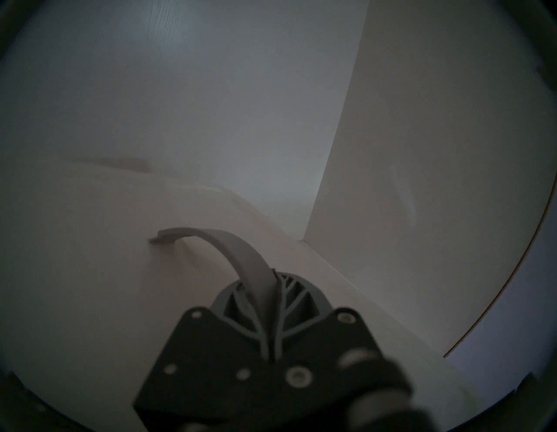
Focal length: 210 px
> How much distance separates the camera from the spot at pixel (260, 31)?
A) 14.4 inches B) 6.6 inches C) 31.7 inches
A
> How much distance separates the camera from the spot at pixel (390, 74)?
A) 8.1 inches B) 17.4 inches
B
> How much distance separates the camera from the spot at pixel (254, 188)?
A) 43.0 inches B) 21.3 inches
B
